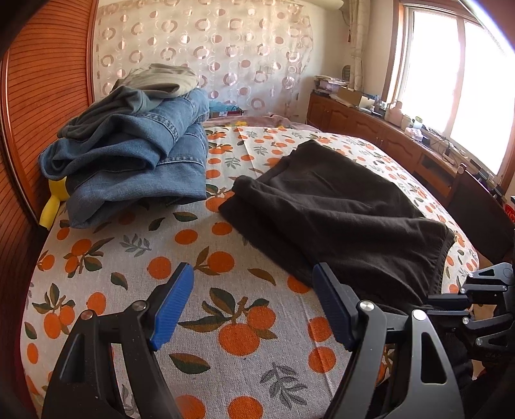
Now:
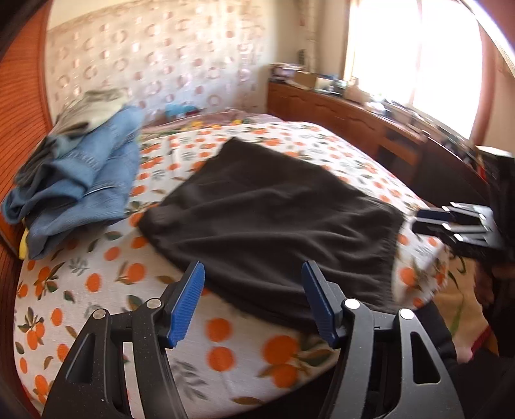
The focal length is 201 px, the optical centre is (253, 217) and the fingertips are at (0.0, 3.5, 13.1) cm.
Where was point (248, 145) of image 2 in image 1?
[329, 151]
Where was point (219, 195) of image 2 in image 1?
[306, 194]
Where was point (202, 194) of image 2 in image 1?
[289, 191]
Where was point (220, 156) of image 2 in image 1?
[298, 157]
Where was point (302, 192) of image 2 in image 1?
[379, 204]
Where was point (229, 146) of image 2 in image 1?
[309, 149]
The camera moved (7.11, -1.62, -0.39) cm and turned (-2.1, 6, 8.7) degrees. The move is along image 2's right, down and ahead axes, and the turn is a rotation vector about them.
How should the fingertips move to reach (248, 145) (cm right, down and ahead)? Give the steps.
Same point in image 1: (329, 151)
Lens distortion: too large to triangulate
Estimated depth ~ 27.7 cm
Right of the camera ~ -0.6 cm
Down from the camera ~ -10.2 cm
Offset = (right, down, depth) - fingertips = (-0.6, -10.2, 27.7) - (0.0, 3.5, 13.1) = (-0.6, -13.7, 14.6) cm
Between the fingers? no
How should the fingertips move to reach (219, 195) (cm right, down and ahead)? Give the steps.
Same point in image 1: (306, 194)
Lens distortion: small
Without the rotation = (306, 194) rotated by (2.1, -6, -8.7) degrees = (280, 181)
Disparity in x = 280 - 219 = 61 px
Pixels from centre = 280 - 253 = 27 px
Depth = (focal length * move right - pixels from centre * move ahead) / disparity = (201 * 7.11 - 27 * (-0.39)) / 61 = (1429.11 - (-10.53)) / 61 = 1439.64 / 61 = 23.6 cm
Right of the camera = (x - centre x) * depth / focal length = (219 - 253) * 23.6 / 201 = -4.0 cm
Down from the camera = (y - centre y) * depth / focal length = (195 - 217) * 23.6 / 201 = -2.6 cm
Offset = (right, down, depth) - fingertips = (-4.0, -2.6, 23.6) - (0.0, 3.5, 13.1) = (-4.0, -6.1, 10.5) cm
Between the fingers? no
